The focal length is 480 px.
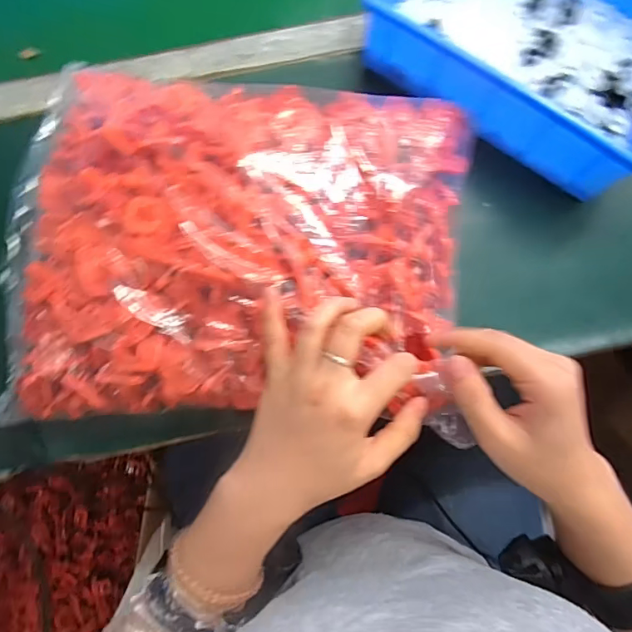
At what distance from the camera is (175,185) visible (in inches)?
12.71

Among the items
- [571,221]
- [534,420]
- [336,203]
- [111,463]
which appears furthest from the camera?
[111,463]

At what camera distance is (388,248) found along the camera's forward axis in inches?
12.70

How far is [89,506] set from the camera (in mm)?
922

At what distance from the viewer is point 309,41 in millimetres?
424

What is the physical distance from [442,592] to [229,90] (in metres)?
0.38

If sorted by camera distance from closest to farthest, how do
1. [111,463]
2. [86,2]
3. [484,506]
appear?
[484,506] < [86,2] < [111,463]

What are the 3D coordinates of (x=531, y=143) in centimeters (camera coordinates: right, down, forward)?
(17.0, -13.7, 37.7)

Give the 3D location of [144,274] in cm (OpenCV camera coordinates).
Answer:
(-11.3, -2.8, 31.1)

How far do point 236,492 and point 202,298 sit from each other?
125mm

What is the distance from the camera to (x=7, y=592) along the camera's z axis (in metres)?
0.94

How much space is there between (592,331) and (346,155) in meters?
0.25

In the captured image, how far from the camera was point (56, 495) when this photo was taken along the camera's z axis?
0.91 metres

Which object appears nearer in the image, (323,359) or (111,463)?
(323,359)

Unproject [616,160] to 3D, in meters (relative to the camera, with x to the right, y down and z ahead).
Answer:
(0.210, -0.109, 0.337)

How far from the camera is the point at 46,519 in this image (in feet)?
2.94

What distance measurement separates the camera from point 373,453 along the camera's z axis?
29.9 centimetres

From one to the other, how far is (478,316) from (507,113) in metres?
0.17

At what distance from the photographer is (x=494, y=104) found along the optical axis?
1.186 ft

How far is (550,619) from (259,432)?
0.18 metres

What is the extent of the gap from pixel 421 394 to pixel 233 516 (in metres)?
0.14

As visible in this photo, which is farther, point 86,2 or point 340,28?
point 86,2

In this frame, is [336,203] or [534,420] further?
[336,203]
